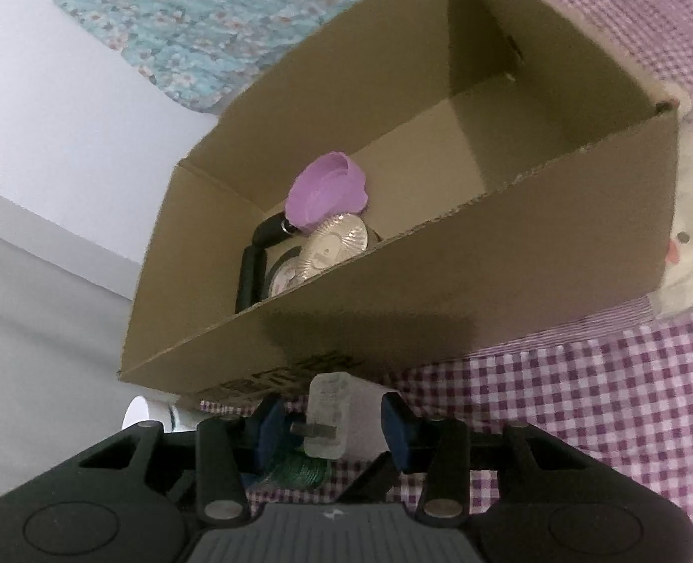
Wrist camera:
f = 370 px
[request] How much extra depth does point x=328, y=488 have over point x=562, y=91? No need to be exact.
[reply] About 0.04 meters.
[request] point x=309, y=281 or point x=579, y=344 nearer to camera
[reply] Point x=309, y=281.
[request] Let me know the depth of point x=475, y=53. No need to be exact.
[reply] About 0.22 meters.
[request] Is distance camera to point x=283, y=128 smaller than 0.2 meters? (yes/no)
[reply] No.
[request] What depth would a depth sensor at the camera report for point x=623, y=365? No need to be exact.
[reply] About 0.11 meters.
